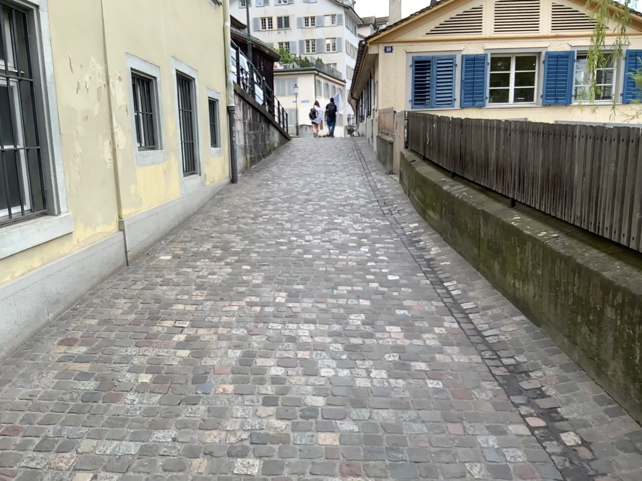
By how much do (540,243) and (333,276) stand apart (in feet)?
5.79

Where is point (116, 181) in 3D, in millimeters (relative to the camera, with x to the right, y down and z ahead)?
(-1810, -525, 4905)

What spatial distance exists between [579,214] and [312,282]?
209cm

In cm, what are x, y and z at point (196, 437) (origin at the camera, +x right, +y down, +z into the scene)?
(-54, 86, 243)

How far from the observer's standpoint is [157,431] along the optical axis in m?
2.46

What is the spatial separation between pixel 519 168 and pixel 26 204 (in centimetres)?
341

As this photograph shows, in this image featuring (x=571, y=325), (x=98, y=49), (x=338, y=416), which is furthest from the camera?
(x=98, y=49)

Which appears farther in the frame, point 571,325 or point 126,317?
point 126,317

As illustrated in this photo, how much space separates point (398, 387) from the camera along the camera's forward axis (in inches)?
114

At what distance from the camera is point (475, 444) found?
2428 mm

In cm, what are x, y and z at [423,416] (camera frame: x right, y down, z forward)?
(49, 83, 264)

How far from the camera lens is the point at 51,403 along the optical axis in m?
2.66

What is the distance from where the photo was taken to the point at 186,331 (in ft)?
11.6

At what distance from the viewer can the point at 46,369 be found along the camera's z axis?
2.98 meters

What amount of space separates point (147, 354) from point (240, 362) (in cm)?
55

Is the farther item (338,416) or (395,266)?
(395,266)

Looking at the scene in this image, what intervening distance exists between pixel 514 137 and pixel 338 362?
216 cm

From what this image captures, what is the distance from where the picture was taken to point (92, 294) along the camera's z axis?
4.14 metres

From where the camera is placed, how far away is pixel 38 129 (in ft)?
12.5

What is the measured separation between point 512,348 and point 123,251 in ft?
10.8

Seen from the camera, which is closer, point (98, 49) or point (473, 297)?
point (473, 297)

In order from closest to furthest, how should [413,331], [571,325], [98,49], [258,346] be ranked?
[571,325] → [258,346] → [413,331] → [98,49]

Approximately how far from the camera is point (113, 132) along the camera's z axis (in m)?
4.92
